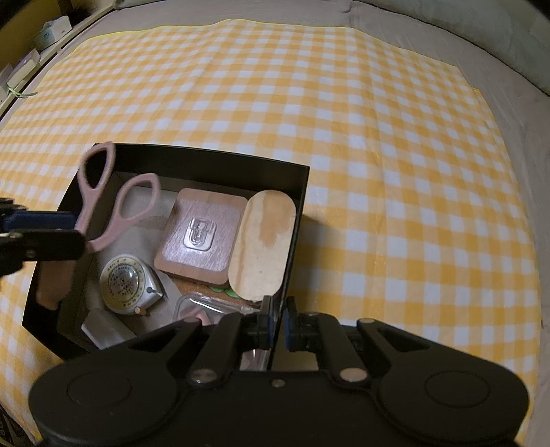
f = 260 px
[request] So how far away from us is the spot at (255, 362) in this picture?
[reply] 0.16 meters
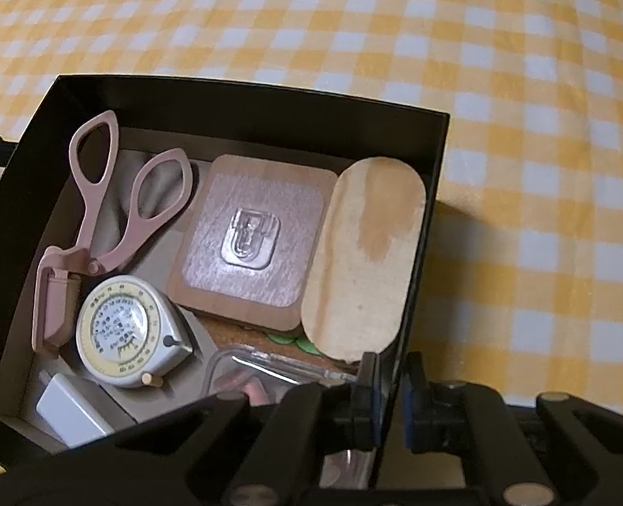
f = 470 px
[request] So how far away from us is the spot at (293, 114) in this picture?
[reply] 0.20 meters
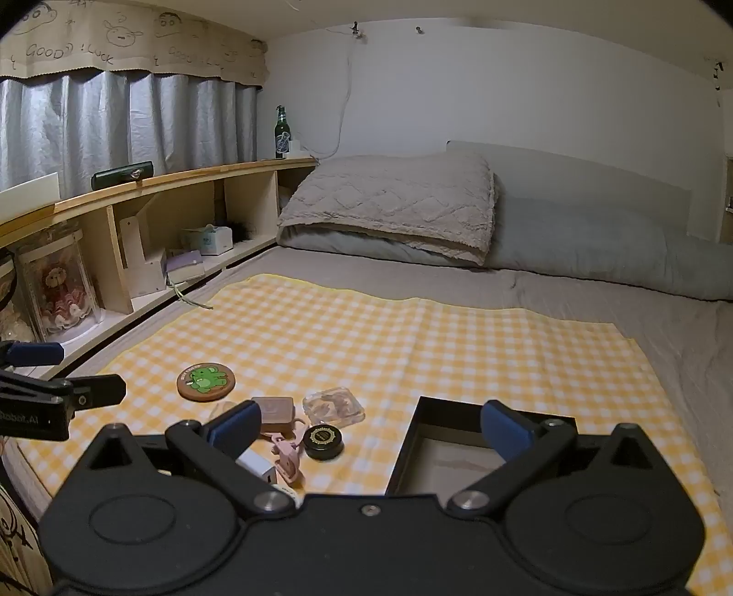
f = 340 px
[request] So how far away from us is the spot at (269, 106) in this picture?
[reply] 1.30 meters
